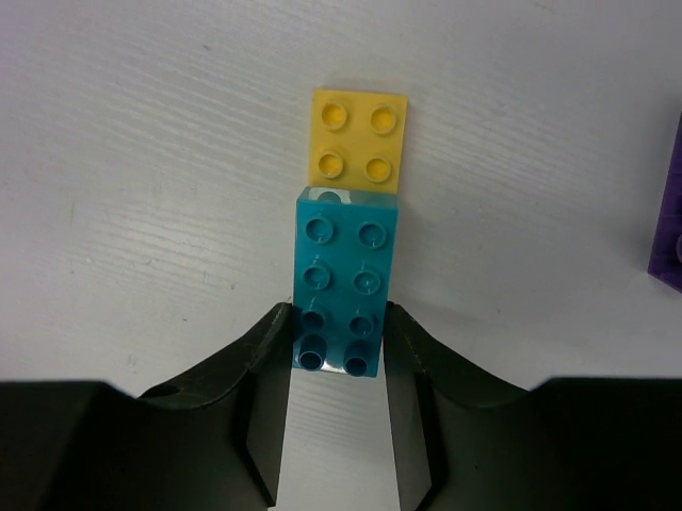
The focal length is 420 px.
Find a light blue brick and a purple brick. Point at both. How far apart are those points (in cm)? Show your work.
Light blue brick: at (344, 226), depth ≈ 12.9 cm
Purple brick: at (666, 252), depth ≈ 15.3 cm
Gap in the image plane ≈ 12.0 cm
Depth gap = 15.3 - 12.9 = 2.4 cm
Total distance = sqrt(gap in the image plane^2 + depth gap^2) = sqrt(12.0^2 + 2.4^2) = 12.2 cm
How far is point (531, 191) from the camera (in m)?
0.15
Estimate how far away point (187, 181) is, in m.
0.16
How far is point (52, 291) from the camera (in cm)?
18.0
